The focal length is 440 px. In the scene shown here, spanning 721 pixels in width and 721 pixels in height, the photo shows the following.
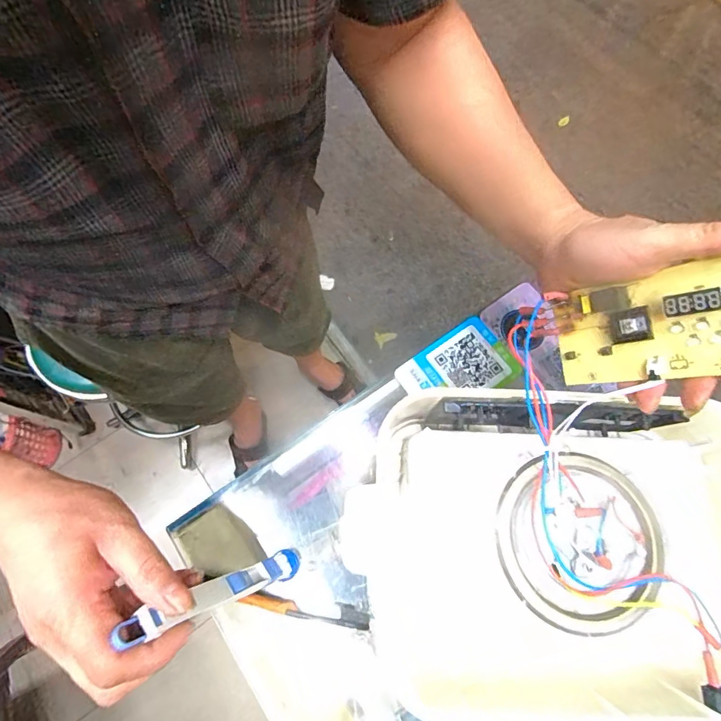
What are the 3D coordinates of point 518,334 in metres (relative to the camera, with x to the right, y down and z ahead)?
(0.134, -0.022, 0.371)

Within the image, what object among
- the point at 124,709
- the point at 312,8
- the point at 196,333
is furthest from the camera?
the point at 124,709

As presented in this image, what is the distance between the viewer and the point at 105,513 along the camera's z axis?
0.27 metres

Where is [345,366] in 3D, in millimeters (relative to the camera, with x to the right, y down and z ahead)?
(-47, 18, 1383)

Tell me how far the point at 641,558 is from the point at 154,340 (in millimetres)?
583

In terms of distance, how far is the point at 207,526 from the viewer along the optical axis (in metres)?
0.44

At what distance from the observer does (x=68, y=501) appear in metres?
0.27

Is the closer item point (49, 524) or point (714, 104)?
point (49, 524)

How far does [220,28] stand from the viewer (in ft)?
0.75

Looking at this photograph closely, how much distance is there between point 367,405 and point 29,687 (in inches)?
56.18

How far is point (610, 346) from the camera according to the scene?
0.32 meters

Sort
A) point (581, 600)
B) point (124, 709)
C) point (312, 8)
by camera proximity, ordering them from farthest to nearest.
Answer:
point (124, 709) → point (581, 600) → point (312, 8)

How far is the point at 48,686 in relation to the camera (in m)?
1.22

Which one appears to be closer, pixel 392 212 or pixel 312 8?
pixel 312 8

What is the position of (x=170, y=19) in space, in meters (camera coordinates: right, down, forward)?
(-0.094, -0.168, 0.216)

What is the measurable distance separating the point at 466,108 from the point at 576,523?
0.36 metres

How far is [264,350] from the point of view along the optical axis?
142.3 centimetres

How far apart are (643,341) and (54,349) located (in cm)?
66.4

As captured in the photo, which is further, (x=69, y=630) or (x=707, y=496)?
(x=707, y=496)

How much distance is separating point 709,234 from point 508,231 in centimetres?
14.0

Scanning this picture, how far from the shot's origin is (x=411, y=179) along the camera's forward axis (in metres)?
1.84

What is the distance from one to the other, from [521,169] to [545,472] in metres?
0.25

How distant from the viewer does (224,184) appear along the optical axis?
33.3 cm
